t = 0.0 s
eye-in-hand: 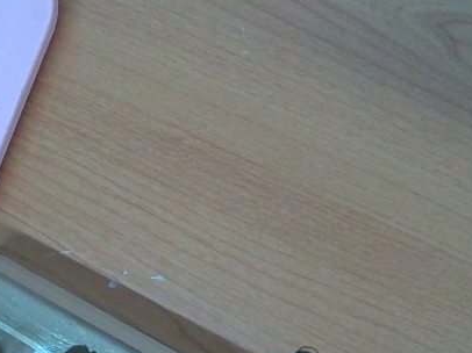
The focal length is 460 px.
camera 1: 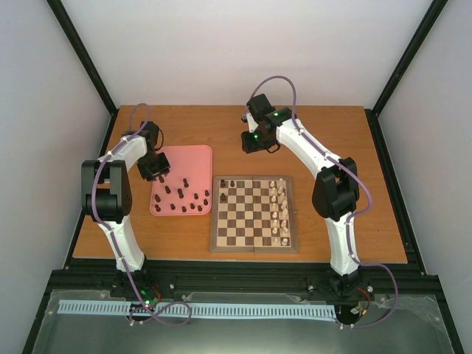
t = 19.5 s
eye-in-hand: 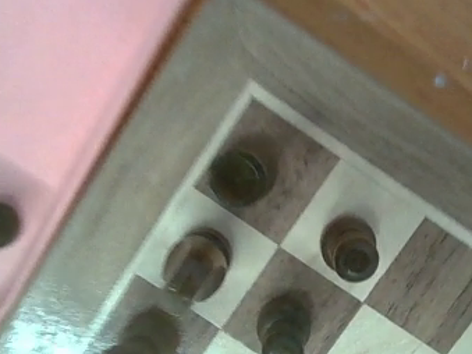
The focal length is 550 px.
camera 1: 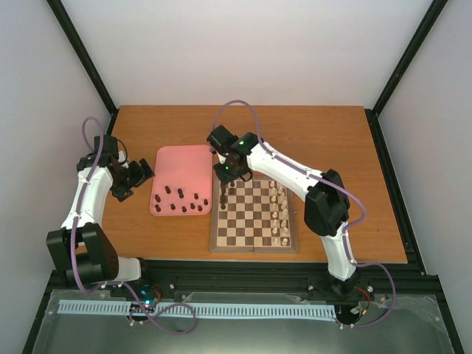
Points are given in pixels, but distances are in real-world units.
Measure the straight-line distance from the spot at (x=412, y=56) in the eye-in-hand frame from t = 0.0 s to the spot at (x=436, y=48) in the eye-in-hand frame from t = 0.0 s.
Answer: around 11 mm
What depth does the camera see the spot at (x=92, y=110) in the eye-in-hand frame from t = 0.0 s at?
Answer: around 234 mm
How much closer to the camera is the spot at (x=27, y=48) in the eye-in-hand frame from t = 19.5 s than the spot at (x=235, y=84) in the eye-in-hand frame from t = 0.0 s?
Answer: 46 mm
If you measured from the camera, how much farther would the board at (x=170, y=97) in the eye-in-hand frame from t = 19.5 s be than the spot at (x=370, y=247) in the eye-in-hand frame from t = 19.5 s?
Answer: around 29 mm
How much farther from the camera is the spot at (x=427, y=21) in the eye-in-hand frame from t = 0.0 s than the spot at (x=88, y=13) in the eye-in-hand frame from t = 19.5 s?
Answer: 43 mm
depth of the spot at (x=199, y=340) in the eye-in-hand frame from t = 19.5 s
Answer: around 161 mm
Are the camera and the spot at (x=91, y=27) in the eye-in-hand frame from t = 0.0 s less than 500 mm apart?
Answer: yes
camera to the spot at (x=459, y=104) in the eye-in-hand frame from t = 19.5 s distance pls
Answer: around 172 mm
